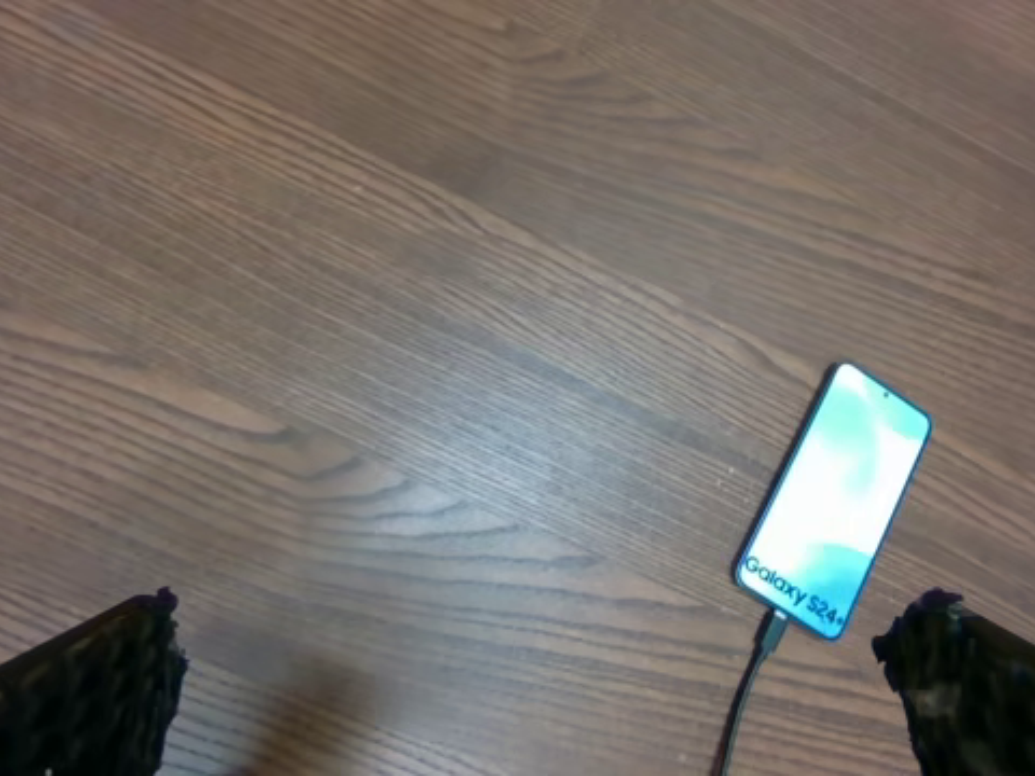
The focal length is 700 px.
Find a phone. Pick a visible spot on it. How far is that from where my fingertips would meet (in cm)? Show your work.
Where the fingertips would meet: at (507, 636), depth ≈ 9.5 cm
Phone: at (807, 557), depth ≈ 41.1 cm
Ahead = object depth − fingertip depth = 41.1 − 9.5 = 31.6 cm
Right of the fingertips ≈ 17.3 cm
Down from the fingertips ≈ 6.5 cm
Distance = √(ahead² + right² + down²) = √(31.6² + 17.3² + 6.5²) = 36.6 cm
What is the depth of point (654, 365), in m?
0.419
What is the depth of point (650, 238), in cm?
43.3
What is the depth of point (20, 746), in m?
0.067
